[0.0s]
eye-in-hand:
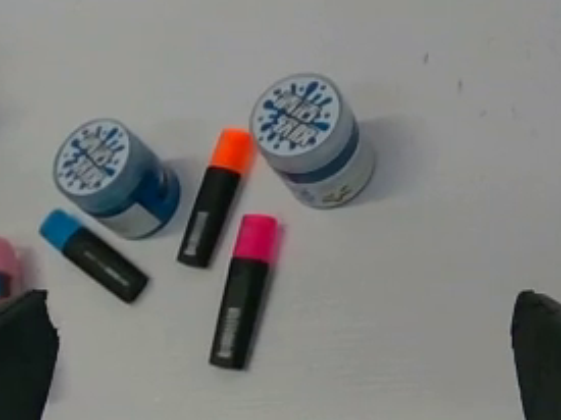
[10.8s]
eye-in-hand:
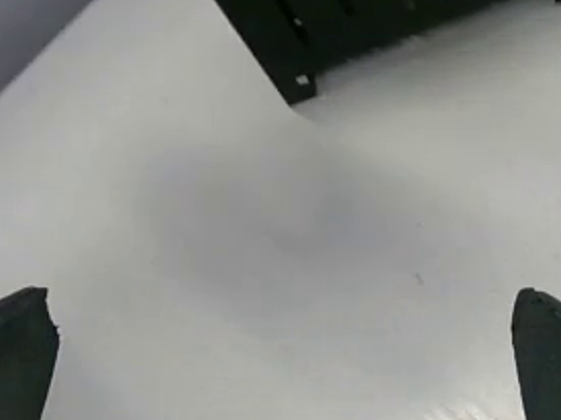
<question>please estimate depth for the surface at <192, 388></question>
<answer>About 41.6 cm from the camera.</answer>
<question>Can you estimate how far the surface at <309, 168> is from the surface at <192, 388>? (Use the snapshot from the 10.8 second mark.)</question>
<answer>About 14.0 cm, straight-line.</answer>
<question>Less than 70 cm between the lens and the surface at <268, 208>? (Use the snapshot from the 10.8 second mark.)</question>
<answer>Yes</answer>
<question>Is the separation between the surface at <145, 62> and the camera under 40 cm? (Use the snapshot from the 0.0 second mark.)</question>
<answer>No</answer>
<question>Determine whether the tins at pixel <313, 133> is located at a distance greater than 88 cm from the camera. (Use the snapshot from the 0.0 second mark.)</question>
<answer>No</answer>
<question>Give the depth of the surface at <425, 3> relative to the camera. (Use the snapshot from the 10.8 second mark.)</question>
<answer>It's 44.2 cm away.</answer>
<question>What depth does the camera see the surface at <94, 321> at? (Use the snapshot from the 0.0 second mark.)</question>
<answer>It's roughly 58.1 cm from the lens.</answer>
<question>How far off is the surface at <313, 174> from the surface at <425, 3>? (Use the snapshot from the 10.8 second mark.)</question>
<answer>Roughly 11.4 cm in a straight line.</answer>
